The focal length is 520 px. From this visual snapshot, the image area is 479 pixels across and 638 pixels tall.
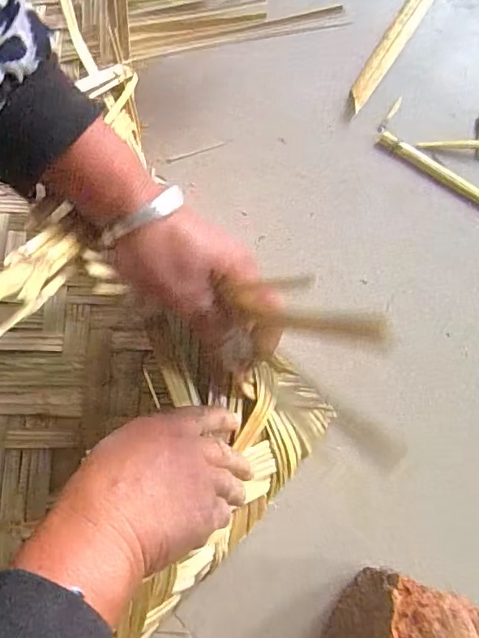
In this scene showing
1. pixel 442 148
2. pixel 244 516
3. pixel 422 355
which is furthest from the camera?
pixel 442 148

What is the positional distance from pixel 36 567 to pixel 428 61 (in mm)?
554

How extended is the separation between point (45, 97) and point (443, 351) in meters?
0.371

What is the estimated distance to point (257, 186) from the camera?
48.0 centimetres

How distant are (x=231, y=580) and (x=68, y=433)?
17.3 cm

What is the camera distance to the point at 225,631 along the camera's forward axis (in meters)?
0.404

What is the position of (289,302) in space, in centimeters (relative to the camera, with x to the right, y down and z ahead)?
(2.4, -0.9, 28.0)

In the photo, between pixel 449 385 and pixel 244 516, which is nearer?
pixel 244 516

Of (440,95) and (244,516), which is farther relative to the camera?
(440,95)

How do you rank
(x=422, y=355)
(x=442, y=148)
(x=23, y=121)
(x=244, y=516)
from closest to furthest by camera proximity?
(x=23, y=121) < (x=244, y=516) < (x=422, y=355) < (x=442, y=148)

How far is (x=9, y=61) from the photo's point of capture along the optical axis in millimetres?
238

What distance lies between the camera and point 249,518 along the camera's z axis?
0.406 metres

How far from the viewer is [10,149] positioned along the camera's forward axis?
262mm

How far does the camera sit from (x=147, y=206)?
28.5 cm

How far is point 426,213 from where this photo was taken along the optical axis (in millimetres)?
495

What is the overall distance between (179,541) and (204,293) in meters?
0.136

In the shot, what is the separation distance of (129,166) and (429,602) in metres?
0.320

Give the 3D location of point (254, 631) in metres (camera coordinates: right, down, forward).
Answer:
(0.008, 0.242, 0.410)

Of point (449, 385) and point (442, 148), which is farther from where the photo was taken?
point (442, 148)

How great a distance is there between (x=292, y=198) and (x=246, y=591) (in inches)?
13.11

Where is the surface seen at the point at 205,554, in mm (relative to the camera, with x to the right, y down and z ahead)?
(-28, 169, 374)

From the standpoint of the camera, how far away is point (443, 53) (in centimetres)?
54.5

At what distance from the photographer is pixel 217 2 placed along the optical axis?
1.473 feet
